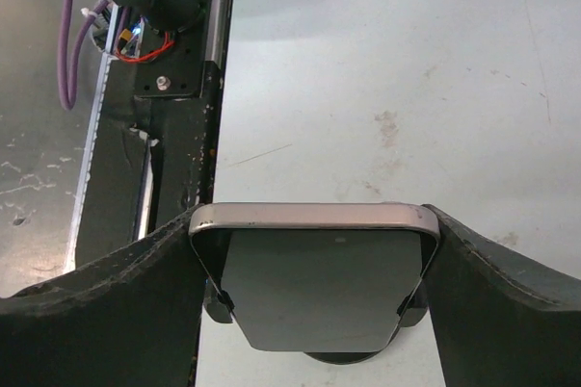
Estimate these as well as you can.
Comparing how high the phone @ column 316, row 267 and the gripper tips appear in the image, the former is lower.
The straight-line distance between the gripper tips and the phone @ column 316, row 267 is 1.0 in.
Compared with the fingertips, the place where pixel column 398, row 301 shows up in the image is lower.
